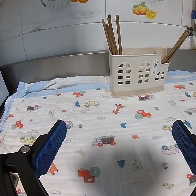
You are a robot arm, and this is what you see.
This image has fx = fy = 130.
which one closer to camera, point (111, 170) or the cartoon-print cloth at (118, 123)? point (111, 170)
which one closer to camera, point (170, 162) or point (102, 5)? point (170, 162)
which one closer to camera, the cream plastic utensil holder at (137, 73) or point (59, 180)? point (59, 180)
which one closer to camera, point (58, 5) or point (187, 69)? point (58, 5)
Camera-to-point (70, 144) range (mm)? 292
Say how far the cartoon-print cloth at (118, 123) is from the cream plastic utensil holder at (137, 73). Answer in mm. 157
